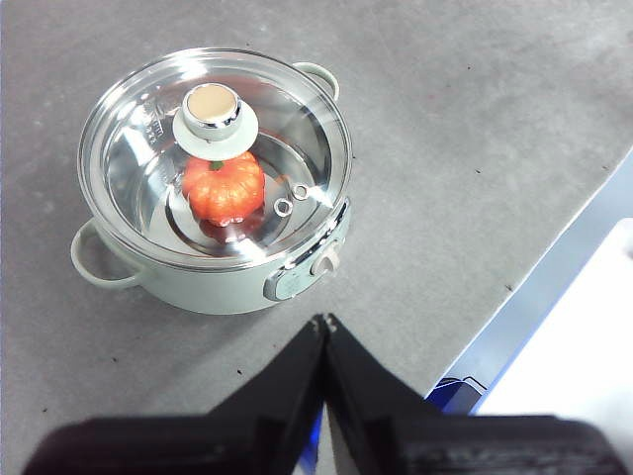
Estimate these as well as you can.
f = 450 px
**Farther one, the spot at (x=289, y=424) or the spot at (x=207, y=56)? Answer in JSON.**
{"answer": "spot at (x=207, y=56)"}

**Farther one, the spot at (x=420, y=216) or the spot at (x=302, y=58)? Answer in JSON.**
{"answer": "spot at (x=302, y=58)"}

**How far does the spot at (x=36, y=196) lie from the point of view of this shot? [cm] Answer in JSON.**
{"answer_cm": 52.6}

